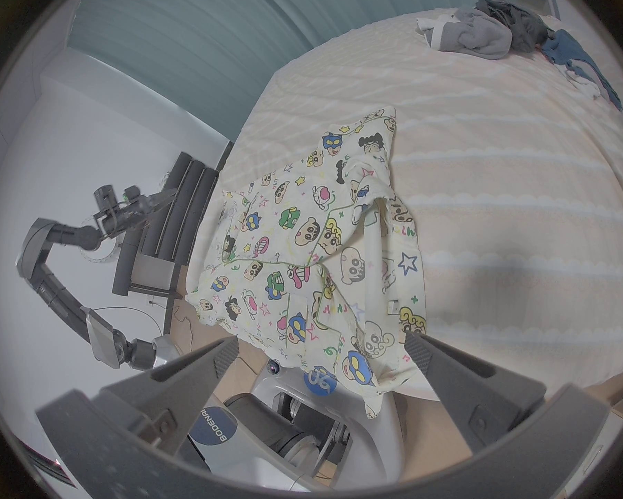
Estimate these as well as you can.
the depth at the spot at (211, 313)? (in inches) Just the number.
16.9
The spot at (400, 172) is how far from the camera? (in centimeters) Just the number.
23.3
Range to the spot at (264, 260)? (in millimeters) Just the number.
330
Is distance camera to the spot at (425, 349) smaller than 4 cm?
Nope
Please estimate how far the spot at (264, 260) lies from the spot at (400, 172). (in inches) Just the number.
10.9
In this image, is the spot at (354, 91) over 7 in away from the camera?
Yep
